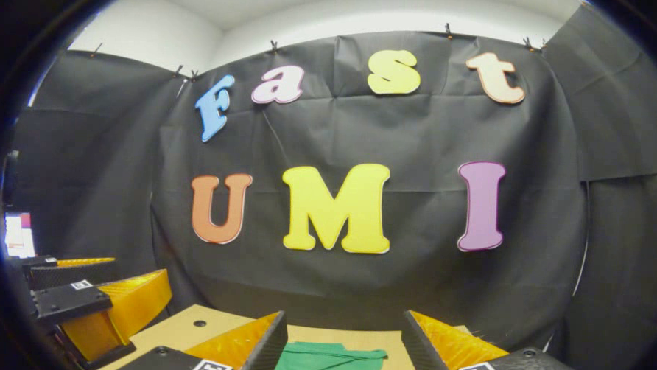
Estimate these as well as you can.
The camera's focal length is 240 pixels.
At what distance from the camera does the spot at pixel <339, 159> appear? Report lengths in meters. A rough figure will do. Just the number.

0.79

Checking: how far is the spot at pixel <539, 138> from my camera right now? Report lengths in meters. A rough figure will do. Just the number.

0.62

Straight-line distance, the spot at pixel <382, 236> to the spot at pixel <341, 236>? Report lengths in meters. A rough figure will do. Just the number.

0.13

